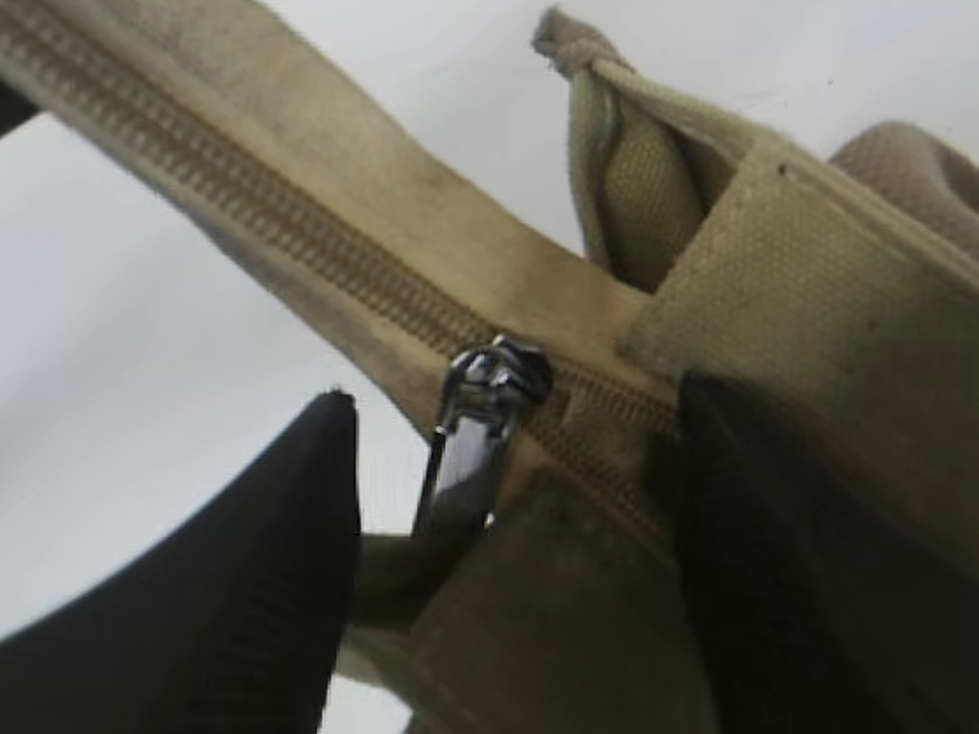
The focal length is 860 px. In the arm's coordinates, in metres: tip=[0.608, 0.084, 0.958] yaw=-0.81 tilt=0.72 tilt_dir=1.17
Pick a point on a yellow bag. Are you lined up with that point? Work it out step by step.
Yellow bag: at (875, 365)
Going straight down, the gripper lands at: (518, 460)
Offset right in the picture ≈ 0.048 m
Offset up in the picture ≈ 0.011 m
Picture right, in the arm's axes = (cos(yaw), sin(yaw)) = (cos(-0.81), sin(-0.81)) = (0.689, -0.724)
Picture up, in the arm's axes = (-sin(yaw), cos(yaw)) = (0.724, 0.689)
Move = offset right × picture right + offset up × picture up = 0.048 × (0.689, -0.724) + 0.011 × (0.724, 0.689) = (0.041, -0.027) m
New position = tip + move = (0.608, 0.084) + (0.041, -0.027) = (0.649, 0.057) m
Length of the move = √(0.041² + (-0.027)²) = 0.049 m
Lined up (within 0.02 m)? 0.049 ≥ 0.02, so no
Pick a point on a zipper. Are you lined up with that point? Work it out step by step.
Zipper: at (222, 180)
Going straight down, the gripper lands at: (518, 460)
Offset right in the picture ≈ -0.023 m
Offset up in the picture ≈ 0.031 m
Picture right, in the arm's axes = (cos(yaw), sin(yaw)) = (cos(-0.81), sin(-0.81)) = (0.689, -0.724)
Picture up, in the arm's axes = (-sin(yaw), cos(yaw)) = (0.724, 0.689)
Move = offset right × picture right + offset up × picture up = -0.023 × (0.689, -0.724) + 0.031 × (0.724, 0.689) = (0.007, 0.038) m
New position = tip + move = (0.608, 0.084) + (0.007, 0.038) = (0.615, 0.122) m
Length of the move = √(0.007² + 0.038²) = 0.039 m
Lined up (within 0.02 m)? 0.039 ≥ 0.02, so no
